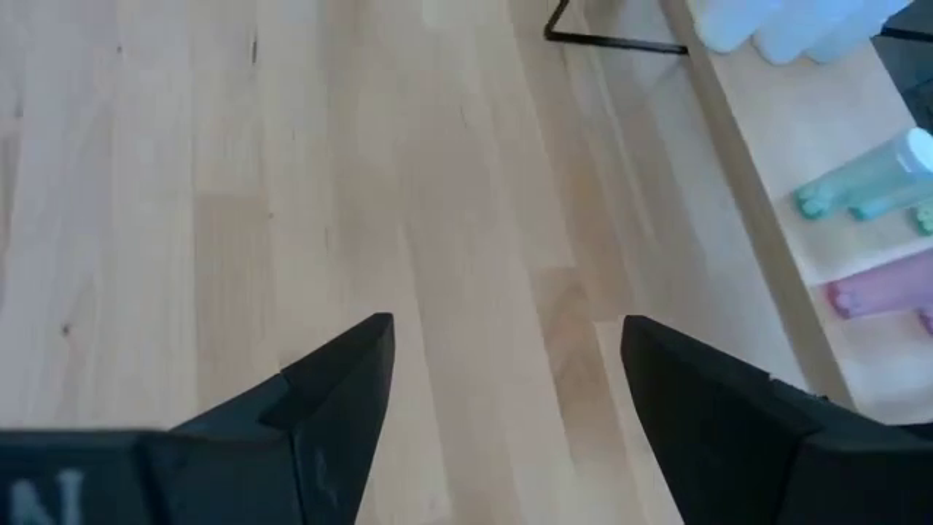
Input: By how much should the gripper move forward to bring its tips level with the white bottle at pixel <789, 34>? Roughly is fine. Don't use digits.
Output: twenty-five centimetres
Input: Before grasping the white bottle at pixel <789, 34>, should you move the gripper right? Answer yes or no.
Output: yes
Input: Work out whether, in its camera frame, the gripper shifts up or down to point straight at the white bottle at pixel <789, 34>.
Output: up
